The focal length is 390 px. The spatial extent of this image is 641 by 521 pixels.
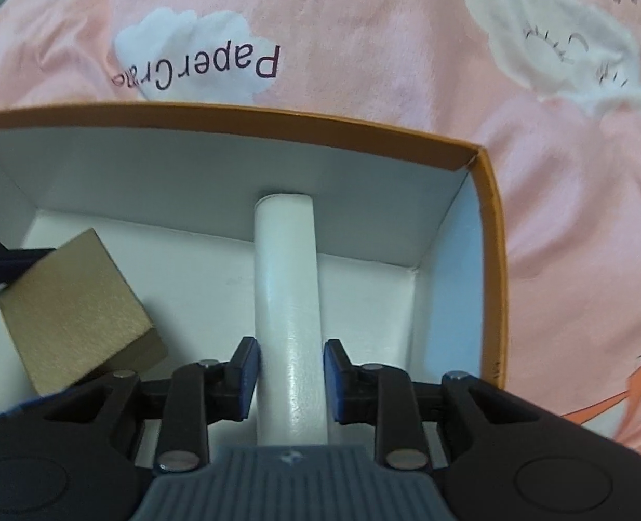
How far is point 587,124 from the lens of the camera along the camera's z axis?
0.715 ft

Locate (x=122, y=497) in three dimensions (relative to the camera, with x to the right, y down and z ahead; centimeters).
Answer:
(-2.8, 3.5, 4.3)

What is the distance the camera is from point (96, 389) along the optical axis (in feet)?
0.247

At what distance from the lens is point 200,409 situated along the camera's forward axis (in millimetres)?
73

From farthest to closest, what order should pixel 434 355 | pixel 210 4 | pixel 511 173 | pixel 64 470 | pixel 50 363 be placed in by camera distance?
pixel 210 4, pixel 511 173, pixel 434 355, pixel 50 363, pixel 64 470

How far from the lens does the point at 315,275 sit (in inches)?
6.25

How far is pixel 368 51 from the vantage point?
226 mm

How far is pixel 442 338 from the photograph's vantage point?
17.0 centimetres

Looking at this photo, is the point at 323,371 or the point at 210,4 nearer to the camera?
the point at 323,371

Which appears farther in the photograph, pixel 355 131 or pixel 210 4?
pixel 210 4

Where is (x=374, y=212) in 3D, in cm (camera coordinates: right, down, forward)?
(2.8, -2.4, 19.5)

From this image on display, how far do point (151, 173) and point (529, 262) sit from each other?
218mm

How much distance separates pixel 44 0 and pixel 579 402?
0.649 meters

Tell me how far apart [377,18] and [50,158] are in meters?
0.229

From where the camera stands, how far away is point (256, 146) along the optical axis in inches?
6.49

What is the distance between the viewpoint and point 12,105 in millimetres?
280

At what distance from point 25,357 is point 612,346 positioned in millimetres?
293

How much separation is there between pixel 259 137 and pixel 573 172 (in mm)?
189

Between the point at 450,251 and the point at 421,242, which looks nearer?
the point at 450,251

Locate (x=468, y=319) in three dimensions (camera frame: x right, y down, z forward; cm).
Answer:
(5.8, 2.3, 14.5)

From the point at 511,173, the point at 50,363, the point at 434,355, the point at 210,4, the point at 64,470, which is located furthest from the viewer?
the point at 210,4

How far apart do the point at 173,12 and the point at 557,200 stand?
30.6cm

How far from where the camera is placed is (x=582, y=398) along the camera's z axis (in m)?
0.168
